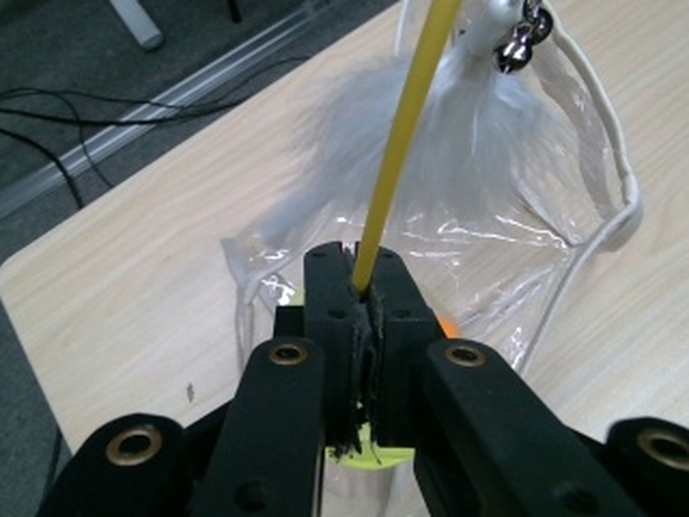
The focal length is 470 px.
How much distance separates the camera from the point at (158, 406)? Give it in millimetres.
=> About 391 millimetres.
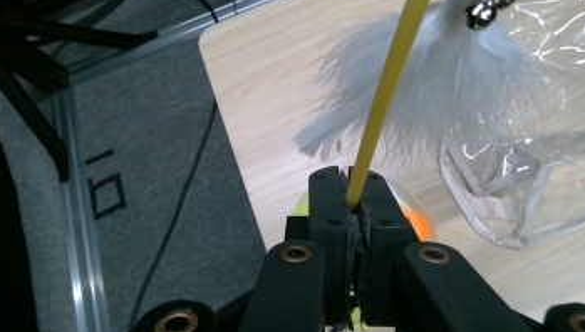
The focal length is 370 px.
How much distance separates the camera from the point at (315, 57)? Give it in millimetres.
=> About 438 millimetres.
